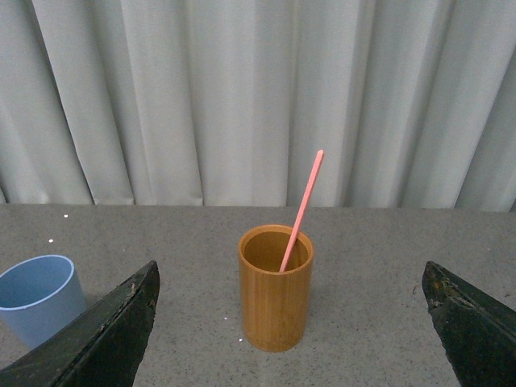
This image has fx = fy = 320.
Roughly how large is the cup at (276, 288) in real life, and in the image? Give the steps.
Physical size ~ 14.9 cm
Opposite edges: (276, 225), (276, 351)
Size in the image = 351 - 225 = 126 px
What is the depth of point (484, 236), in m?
0.575
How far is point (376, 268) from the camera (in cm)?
50.4
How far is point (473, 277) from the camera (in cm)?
48.7
